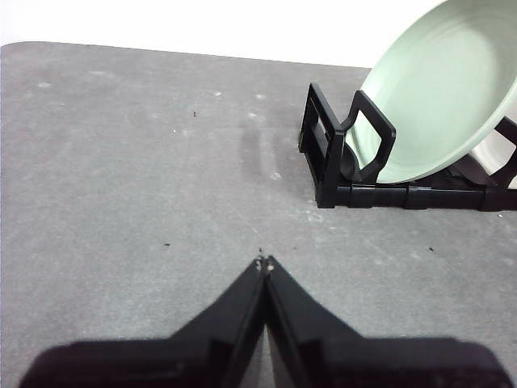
- Going by the picture from the wrist, should the gripper shift up or shift down to point at the cream-white plate seen at [442, 84]?
a: down b: up
- b
- How far past the fingertips, in the pointing direction, is the rack seen at [462, 186]?
a: 4.4 inches b: 41.9 inches c: 19.7 inches d: 9.3 inches
- d
- How far must I translate sideways so my jaws align with the rack seen at [462, 186]?
a: 7.9 inches to the left b: 7.9 inches to the right
- b
- Report the distance the cream-white plate seen at [442, 84] lies ahead of the fingertips along the gripper's heading.
a: 10.0 inches b: 15.6 inches c: 6.4 inches d: 4.1 inches
- a
